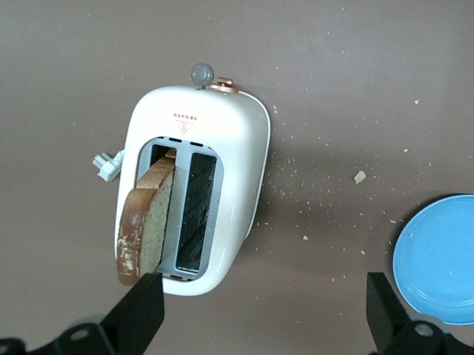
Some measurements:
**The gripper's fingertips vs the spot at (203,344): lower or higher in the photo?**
higher

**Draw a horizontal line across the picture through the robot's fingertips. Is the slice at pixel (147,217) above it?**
yes

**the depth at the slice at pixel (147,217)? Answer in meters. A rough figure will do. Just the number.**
0.29

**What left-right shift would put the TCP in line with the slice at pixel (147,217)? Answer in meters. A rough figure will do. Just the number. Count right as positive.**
-0.11

